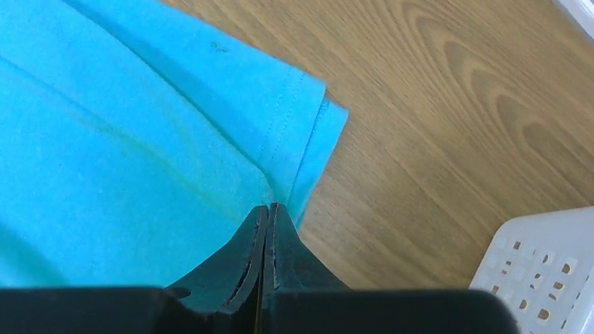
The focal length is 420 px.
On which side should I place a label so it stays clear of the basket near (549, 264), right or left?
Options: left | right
left

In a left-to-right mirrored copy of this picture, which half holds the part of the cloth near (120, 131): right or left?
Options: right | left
right

